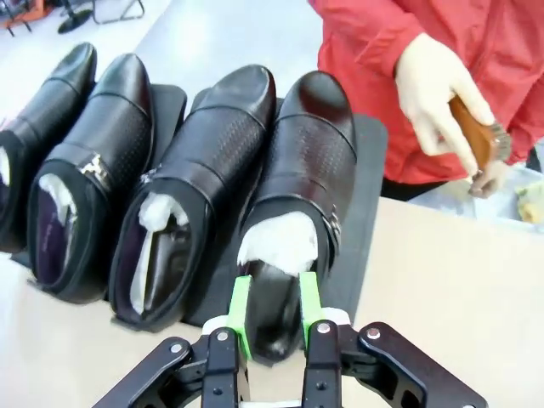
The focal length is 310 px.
Say which is nearer to the lens: the spot at pixel (140,325) or the low black stand at (370,162).
the spot at pixel (140,325)
Find the distance between the spot at pixel (431,373) and the camera. Give it in millimeters. Roughly is fine.
70 millimeters
Give the depth of the spot at pixel (482,333) relative to the camera. Give it in millimeters. Roughly is fine.
340 millimeters
Please identify which of the spot at pixel (415,262) and the spot at pixel (57,159) is nearest the camera.
the spot at pixel (57,159)
How far is the spot at pixel (226,194) from me, looking through this camera in millimeters? Roughly is fine.
241 millimeters
the depth at the spot at pixel (203,263) in millimeters? Roughly is fine.
240 millimeters
Please estimate how far the spot at pixel (203,263) lies from the low black stand at (370,162). Give it in millimeters. Roughly is fine.
190 millimeters
